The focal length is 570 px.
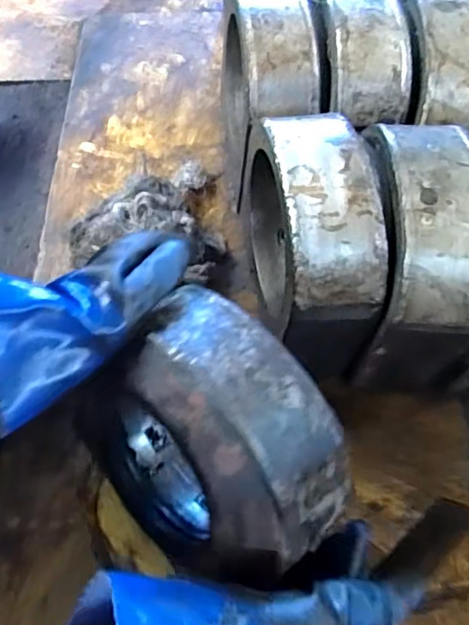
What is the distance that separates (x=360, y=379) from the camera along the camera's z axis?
64.8cm

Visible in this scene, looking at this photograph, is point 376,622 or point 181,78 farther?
point 181,78

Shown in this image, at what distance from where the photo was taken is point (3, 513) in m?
0.617

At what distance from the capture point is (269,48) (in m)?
0.602

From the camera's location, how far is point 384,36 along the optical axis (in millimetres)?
611

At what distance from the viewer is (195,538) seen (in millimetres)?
508

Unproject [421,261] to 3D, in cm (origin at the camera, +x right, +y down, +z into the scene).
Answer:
(15.2, -5.0, 51.3)

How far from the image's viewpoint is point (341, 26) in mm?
613

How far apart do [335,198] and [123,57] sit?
1.983ft

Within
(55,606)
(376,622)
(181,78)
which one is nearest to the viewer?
(376,622)

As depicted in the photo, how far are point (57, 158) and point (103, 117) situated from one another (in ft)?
0.355

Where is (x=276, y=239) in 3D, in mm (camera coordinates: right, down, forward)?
(45, -94, 699)

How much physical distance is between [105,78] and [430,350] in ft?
2.166

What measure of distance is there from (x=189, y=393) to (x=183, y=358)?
2.5cm

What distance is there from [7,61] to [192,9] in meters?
0.366

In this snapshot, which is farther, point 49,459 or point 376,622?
point 49,459

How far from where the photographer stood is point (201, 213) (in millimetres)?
787

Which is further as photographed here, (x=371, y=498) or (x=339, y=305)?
(x=371, y=498)

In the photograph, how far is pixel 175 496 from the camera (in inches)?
22.42

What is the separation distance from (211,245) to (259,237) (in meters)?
0.073

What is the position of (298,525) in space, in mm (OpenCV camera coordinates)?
(37, 136, 430)

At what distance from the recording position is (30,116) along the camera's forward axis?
2.823ft

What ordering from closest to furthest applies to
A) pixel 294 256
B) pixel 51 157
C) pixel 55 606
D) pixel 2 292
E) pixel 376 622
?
pixel 2 292 → pixel 376 622 → pixel 294 256 → pixel 55 606 → pixel 51 157
